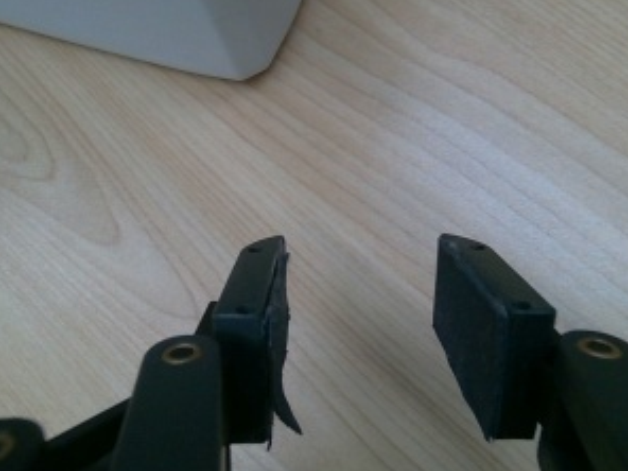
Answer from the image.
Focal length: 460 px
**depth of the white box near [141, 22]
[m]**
Estimated at 0.149 meters.

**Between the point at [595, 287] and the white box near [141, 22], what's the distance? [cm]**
Roughly 16.7 centimeters in a straight line.

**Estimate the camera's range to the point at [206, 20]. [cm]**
That's 13.6 centimeters.

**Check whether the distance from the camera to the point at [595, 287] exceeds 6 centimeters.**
yep

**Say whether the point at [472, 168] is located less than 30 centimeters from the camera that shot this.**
yep

